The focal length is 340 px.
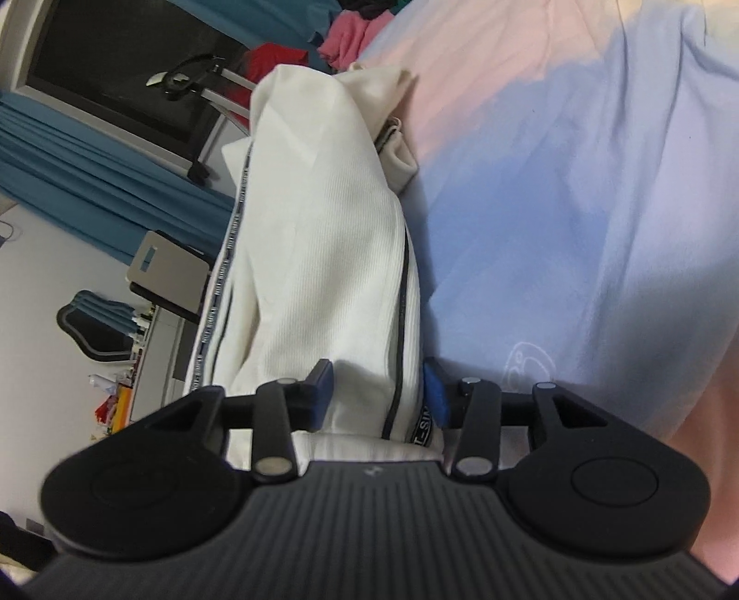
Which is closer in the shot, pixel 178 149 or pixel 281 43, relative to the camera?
pixel 281 43

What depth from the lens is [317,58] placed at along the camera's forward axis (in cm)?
118.7

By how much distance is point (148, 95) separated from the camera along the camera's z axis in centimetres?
130.2

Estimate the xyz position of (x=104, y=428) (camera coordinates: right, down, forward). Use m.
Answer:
(-1.313, 0.657, 1.168)

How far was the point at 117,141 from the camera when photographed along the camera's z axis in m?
1.298

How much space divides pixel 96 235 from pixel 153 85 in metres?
1.282

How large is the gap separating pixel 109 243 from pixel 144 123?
2.575 feet

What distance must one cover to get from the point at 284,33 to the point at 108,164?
1.150 meters

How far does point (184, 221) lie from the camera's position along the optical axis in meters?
1.706

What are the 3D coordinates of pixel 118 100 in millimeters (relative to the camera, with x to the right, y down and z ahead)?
(-1414, -1046, 1258)

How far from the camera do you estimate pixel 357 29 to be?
1.010 meters

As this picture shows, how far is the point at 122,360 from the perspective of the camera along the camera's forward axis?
145.2 cm

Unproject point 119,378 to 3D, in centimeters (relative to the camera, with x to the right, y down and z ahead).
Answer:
(-135.2, 45.3, 138.9)

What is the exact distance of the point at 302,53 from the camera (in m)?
1.010

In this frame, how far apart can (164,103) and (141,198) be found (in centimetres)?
54.1

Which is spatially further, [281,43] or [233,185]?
[233,185]

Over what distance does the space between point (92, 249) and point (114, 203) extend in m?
0.401

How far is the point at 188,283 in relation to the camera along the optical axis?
4.528 ft

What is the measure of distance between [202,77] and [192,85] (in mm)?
66

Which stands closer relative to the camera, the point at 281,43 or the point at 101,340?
the point at 281,43

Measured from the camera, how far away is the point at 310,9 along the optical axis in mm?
1077
